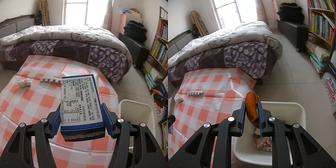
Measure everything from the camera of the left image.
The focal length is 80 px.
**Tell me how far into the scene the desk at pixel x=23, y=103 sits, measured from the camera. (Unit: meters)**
0.275 meters.

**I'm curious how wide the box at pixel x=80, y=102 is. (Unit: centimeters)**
5.7 centimeters.

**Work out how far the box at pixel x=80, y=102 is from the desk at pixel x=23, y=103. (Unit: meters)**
0.311 meters.

